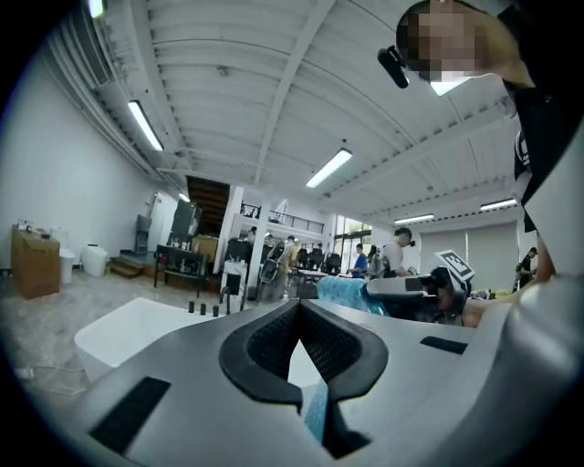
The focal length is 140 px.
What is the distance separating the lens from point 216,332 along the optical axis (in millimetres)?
70

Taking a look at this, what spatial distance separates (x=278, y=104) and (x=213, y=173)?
9.004 feet

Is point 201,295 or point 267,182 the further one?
point 267,182

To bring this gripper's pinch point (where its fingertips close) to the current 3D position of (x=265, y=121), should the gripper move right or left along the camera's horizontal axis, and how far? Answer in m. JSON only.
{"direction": "left", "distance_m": 0.409}

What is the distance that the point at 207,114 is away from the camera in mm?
1456

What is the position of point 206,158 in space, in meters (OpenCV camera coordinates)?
(-1.970, -1.653, 2.590)

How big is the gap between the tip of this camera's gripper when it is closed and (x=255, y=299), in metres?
3.283

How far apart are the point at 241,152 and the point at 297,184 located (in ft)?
5.048

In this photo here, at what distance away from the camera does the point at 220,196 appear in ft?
12.383

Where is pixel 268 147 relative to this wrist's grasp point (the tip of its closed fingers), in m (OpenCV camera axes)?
(-0.453, -1.531, 2.069)

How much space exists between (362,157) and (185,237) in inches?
158.45

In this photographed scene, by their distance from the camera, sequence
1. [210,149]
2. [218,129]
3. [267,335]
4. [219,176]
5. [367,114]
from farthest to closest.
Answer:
[219,176]
[210,149]
[218,129]
[367,114]
[267,335]

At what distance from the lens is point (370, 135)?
1556 mm

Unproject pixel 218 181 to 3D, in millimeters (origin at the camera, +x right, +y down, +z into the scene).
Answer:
(-1936, -1294, 3164)

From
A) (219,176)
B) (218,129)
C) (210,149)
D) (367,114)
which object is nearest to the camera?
(367,114)

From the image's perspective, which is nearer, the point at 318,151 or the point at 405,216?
the point at 318,151

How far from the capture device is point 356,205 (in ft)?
13.078

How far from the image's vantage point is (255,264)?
3.070 metres

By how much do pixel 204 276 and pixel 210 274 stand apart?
321 millimetres

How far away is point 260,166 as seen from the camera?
8.076ft

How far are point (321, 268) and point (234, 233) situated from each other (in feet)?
10.302

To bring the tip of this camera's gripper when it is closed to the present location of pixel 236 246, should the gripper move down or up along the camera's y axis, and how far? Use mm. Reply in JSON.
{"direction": "down", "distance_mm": 325}

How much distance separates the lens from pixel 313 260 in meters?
4.311

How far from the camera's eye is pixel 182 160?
7.781 feet

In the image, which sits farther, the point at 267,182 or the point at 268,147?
the point at 267,182

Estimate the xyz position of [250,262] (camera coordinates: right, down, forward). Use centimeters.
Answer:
(-107.3, 76.0, 326.2)

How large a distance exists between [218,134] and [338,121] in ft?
6.275
